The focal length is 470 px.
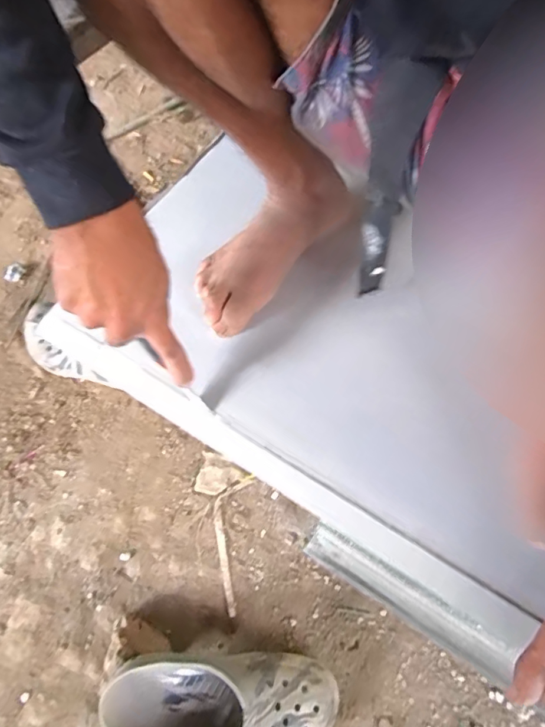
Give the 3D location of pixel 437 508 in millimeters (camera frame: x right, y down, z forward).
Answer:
(140, 124, 396)

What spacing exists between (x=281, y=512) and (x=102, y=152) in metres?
0.536

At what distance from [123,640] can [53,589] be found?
0.136 meters

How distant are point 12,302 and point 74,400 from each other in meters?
0.260

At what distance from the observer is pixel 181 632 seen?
60.1 centimetres

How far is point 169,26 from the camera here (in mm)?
261

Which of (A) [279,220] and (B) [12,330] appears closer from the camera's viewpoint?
(A) [279,220]

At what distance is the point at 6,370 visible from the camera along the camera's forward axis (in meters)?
0.809

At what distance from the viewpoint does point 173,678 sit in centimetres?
52.9

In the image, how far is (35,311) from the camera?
2.575 ft

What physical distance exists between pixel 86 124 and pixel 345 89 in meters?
0.171

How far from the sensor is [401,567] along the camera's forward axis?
59.3 centimetres

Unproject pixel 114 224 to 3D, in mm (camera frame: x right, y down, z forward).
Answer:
(-104, -92, 307)

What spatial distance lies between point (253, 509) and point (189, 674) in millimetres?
216

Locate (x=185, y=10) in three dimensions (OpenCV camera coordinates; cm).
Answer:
(-4.6, -18.9, 24.9)

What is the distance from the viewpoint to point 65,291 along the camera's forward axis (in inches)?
13.26

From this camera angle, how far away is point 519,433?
0.396m

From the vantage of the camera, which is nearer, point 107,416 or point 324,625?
point 324,625

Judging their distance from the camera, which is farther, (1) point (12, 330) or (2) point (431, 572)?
(1) point (12, 330)

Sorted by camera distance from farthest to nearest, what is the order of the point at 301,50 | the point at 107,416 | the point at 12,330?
the point at 12,330
the point at 107,416
the point at 301,50

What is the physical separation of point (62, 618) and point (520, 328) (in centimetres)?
64.3

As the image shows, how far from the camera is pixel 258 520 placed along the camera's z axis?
673 millimetres

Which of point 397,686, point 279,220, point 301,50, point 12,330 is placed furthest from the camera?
point 12,330
